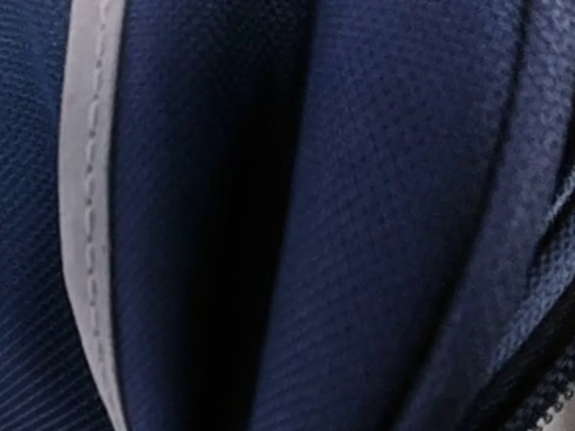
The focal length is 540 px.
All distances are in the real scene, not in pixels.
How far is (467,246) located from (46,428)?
0.286 ft

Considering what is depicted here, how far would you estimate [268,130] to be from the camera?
0.222ft

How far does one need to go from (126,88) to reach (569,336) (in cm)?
6.4

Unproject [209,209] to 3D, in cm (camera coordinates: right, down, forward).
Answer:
(-1.0, -0.1, 6.9)

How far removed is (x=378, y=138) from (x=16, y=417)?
0.303 feet

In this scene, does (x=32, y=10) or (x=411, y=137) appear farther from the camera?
(x=32, y=10)

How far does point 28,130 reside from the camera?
8.4 cm

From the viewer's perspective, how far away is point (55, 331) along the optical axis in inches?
3.52

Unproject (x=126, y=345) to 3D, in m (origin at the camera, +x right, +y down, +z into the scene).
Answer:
(-0.022, 0.018, 0.071)

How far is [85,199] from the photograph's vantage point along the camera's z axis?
69mm

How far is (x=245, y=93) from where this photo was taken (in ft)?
0.216

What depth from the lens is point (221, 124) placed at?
66mm

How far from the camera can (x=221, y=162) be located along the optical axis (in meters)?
0.068

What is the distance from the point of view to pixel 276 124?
0.068 m

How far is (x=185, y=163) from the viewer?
67mm

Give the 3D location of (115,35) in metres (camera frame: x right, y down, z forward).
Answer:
(-0.021, -0.023, 0.063)

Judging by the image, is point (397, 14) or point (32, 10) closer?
point (397, 14)

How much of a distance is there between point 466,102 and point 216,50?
0.030 meters
